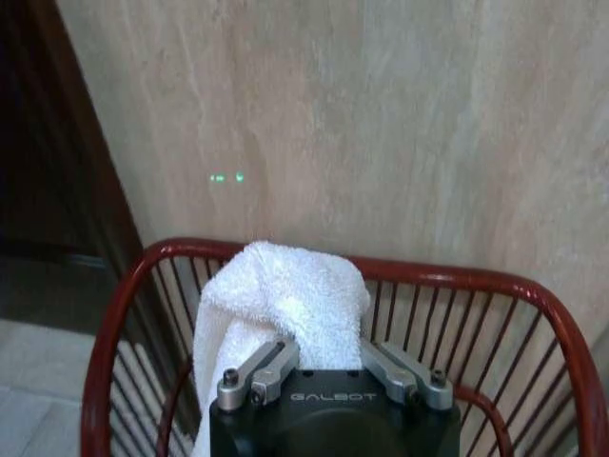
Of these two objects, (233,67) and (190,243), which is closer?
(233,67)

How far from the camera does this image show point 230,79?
9.68 inches

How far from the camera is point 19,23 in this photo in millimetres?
236

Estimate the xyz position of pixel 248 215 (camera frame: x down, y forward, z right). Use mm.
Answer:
(-14, 309, -59)

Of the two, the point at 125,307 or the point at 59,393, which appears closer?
the point at 125,307

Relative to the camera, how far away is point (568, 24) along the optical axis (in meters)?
0.185

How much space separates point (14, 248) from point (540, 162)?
0.855 m

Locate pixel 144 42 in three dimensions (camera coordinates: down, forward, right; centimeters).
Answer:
(-11.5, 24.6, -13.1)

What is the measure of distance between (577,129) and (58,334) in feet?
3.206

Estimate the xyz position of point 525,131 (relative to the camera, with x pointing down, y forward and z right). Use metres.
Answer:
(-0.055, 0.219, 0.155)

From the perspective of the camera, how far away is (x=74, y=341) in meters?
0.730

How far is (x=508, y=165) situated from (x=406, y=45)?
10.5 cm

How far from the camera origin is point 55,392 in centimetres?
66.9

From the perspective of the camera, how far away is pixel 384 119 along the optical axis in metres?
0.236

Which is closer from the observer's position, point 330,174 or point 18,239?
point 330,174

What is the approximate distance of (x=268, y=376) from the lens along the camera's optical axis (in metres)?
0.134

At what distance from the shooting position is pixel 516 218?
9.92 inches

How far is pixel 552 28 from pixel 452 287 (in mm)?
162

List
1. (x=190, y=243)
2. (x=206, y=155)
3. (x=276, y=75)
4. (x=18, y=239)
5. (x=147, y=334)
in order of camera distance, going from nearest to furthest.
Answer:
(x=276, y=75), (x=206, y=155), (x=190, y=243), (x=147, y=334), (x=18, y=239)

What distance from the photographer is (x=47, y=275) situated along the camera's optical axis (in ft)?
2.076

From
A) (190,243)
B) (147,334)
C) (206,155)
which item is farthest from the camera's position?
(147,334)

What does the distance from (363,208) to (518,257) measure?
0.452ft

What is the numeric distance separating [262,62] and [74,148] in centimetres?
19.2
